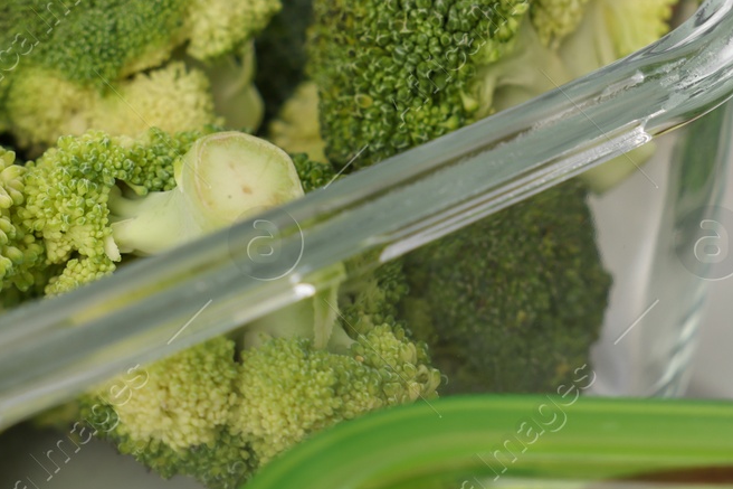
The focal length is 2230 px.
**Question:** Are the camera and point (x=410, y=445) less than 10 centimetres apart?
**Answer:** no

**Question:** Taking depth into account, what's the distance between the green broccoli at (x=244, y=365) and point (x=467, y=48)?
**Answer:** I get 4.6 centimetres.

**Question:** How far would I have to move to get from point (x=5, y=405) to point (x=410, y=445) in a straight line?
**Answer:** Straight line: 4.5 centimetres.

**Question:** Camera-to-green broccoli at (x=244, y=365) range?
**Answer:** Roughly 24.9 centimetres from the viewpoint.

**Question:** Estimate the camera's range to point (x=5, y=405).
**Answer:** I'd say 23.3 centimetres.

